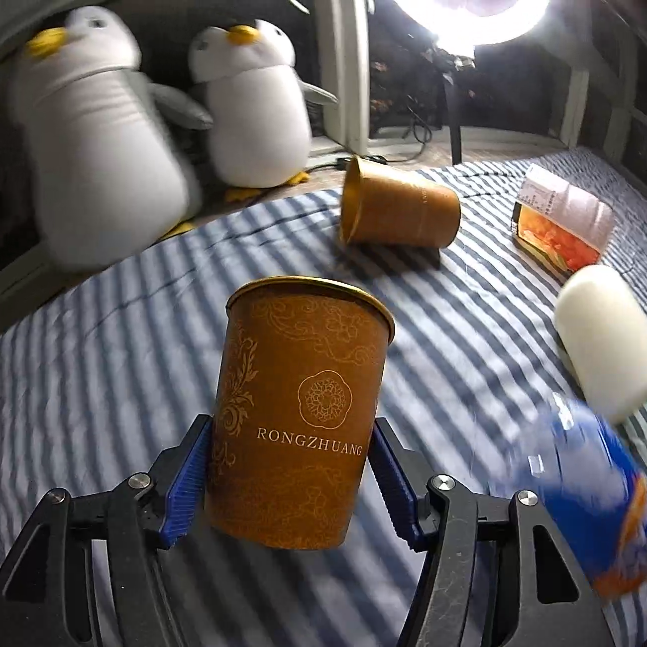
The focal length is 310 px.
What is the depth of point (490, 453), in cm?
13.6
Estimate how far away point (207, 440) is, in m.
0.100
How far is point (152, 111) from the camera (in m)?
0.204
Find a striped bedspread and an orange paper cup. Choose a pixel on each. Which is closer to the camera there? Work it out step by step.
Striped bedspread: pixel (75, 398), depth ≈ 17.6 cm
Orange paper cup: pixel (305, 349), depth ≈ 8.7 cm
Depths: 8.7 < 17.6
Closer to the camera: orange paper cup
